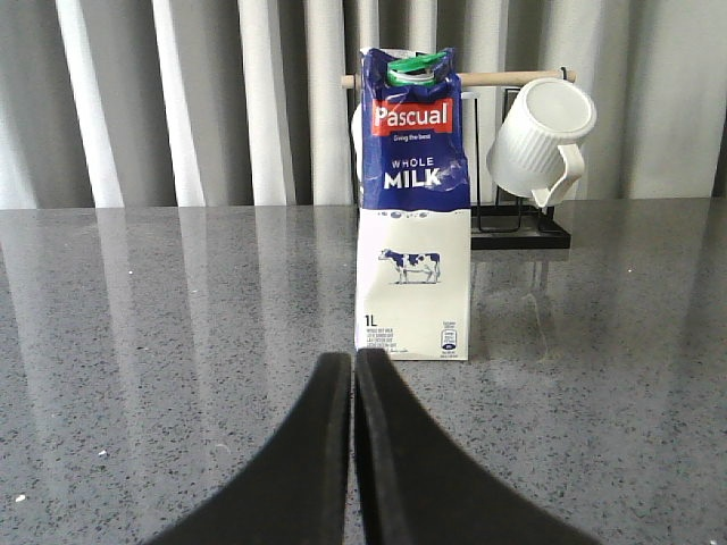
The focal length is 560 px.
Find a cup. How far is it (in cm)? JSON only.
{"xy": [536, 164], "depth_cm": 53.9}
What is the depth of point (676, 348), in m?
0.387
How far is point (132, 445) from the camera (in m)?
0.302
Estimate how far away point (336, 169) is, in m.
0.750
